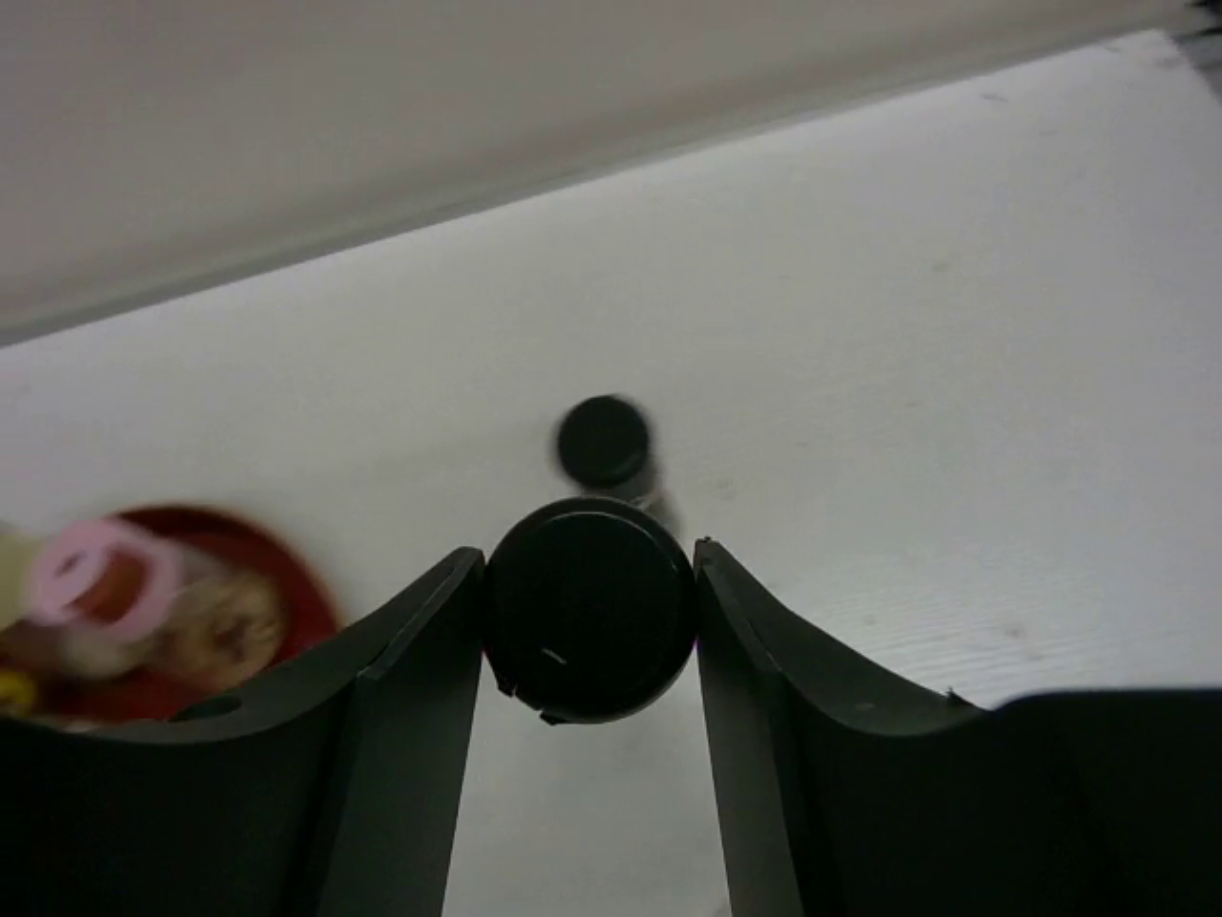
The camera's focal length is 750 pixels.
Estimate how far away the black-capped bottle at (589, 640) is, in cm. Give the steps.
Physical size ≈ 3.7 cm
Opposite edges: (589, 509), (589, 723)
Size in the image = 723 - 509 = 214 px
Distance = focal length · physical size / size in the image = 750 · 3.7 / 214 = 13.0 cm
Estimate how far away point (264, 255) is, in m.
0.54
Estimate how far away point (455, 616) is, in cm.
11.8
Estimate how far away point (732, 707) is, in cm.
10.0
